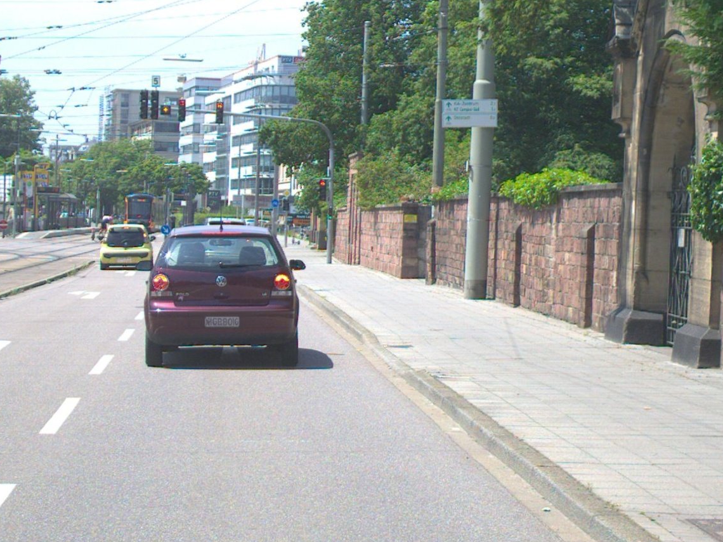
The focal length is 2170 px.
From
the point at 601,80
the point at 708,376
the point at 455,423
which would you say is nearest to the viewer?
the point at 455,423

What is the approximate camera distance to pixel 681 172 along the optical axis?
2570 cm

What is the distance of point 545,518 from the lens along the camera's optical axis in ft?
36.8

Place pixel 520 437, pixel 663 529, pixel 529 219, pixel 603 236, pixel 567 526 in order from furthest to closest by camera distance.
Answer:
1. pixel 529 219
2. pixel 603 236
3. pixel 520 437
4. pixel 567 526
5. pixel 663 529

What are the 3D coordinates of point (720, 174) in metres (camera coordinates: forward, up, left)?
(21.17, 0.93, -3.48)

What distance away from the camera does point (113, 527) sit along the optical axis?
10.6 m

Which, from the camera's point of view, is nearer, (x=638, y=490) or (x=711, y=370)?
(x=638, y=490)

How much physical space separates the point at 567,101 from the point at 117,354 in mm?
56571

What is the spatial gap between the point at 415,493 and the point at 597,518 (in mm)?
1561

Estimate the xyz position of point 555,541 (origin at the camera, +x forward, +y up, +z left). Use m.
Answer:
(10.36, -1.28, -0.92)

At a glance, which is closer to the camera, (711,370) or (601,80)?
(711,370)

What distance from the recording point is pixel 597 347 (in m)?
24.7

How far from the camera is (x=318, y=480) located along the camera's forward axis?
1260cm

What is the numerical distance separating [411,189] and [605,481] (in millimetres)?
52368

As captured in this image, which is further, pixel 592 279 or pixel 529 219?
pixel 529 219

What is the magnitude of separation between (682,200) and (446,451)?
12.1 m

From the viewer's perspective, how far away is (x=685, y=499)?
11.3 m

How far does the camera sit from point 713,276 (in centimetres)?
2244

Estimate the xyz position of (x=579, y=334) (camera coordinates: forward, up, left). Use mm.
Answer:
(26901, -781, -2696)

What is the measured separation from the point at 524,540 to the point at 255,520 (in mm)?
1479

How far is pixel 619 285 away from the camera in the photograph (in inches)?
1127

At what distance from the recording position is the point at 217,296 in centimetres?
2177

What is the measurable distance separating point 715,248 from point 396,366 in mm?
3510
